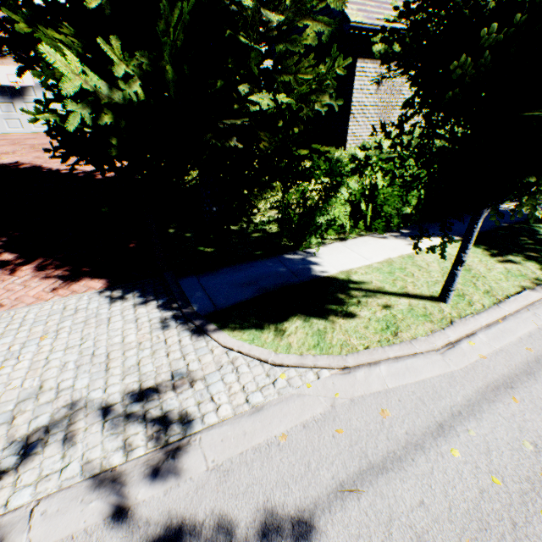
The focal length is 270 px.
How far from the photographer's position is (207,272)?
532 centimetres

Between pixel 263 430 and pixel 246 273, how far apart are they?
296 centimetres

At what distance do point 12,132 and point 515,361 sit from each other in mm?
27422

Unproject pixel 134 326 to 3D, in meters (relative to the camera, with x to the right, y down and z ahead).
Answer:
(-2.04, 0.83, 4.04)

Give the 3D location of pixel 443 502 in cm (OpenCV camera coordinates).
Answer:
(143, 193, 226)

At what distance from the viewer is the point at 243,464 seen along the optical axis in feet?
8.20

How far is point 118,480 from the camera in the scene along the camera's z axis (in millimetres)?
2379

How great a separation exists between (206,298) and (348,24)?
8.80 meters

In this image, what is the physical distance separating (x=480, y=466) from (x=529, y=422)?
92 centimetres

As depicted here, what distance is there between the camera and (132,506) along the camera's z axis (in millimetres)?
2230

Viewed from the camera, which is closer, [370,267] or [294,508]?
[294,508]

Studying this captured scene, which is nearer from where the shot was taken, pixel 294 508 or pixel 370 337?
pixel 294 508

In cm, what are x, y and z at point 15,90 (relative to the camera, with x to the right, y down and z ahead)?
(-1643, -1163, 1744)

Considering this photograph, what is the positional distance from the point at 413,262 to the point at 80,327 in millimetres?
6077

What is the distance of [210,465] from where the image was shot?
8.18 feet

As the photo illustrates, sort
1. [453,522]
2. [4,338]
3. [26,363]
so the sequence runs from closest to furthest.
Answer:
[453,522], [26,363], [4,338]

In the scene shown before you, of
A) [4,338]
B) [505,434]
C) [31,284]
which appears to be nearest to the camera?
[505,434]

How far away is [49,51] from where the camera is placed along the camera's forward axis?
295 centimetres

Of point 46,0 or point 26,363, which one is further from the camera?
point 46,0

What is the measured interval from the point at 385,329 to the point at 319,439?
6.15 feet

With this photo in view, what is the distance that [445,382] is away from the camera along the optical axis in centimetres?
327

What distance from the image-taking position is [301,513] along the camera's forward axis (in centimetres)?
220

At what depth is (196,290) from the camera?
4793 millimetres
